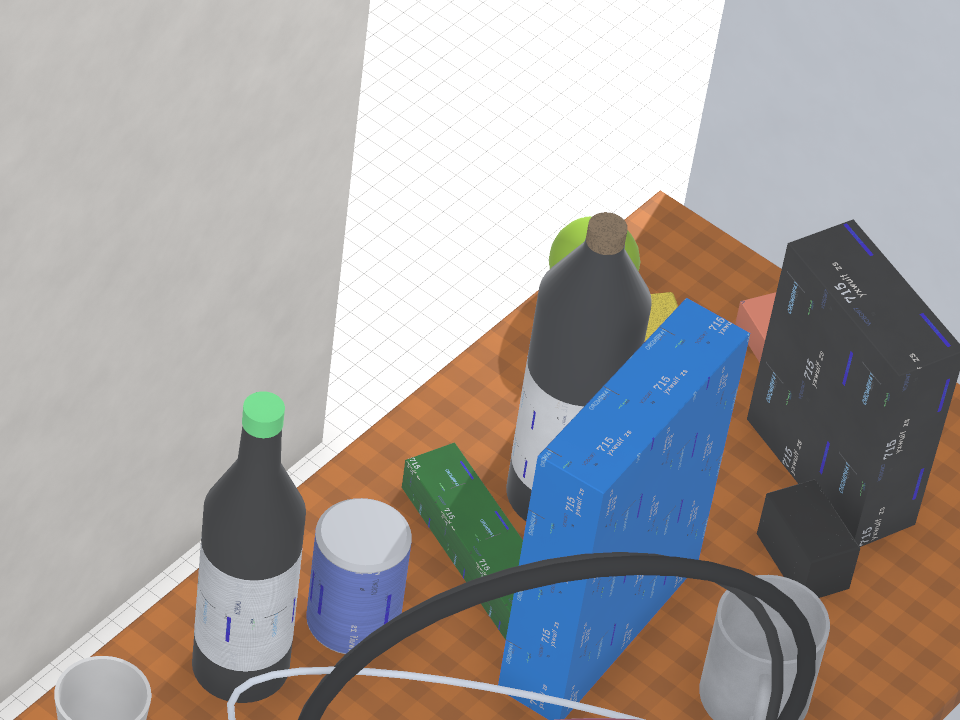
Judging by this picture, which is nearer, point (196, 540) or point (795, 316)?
point (795, 316)

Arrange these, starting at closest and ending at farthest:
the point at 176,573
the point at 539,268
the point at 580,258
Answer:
the point at 580,258 < the point at 176,573 < the point at 539,268

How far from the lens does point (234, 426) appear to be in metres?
3.746

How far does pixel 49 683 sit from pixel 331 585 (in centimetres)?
86.4

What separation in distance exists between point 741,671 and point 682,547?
0.136m

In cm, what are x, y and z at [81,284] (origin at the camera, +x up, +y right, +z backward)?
(6.7, -35.2, -333.8)

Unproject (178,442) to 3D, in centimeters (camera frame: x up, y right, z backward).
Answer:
(-8.0, -29.2, -366.5)

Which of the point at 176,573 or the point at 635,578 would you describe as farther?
the point at 176,573

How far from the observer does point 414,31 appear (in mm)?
4373

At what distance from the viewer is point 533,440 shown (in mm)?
2994

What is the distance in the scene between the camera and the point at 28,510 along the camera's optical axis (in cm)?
349.3

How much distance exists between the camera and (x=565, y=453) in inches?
107.96

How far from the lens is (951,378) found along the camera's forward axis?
9.723ft

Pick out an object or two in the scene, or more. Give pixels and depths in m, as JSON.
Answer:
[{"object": "box", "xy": [854, 380], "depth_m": 2.982}, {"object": "block", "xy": [808, 538], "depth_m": 3.009}]

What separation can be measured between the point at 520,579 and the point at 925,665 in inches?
21.39

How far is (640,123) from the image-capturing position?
14.133ft

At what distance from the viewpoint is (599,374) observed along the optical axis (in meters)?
2.916

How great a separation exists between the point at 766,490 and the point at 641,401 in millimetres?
355
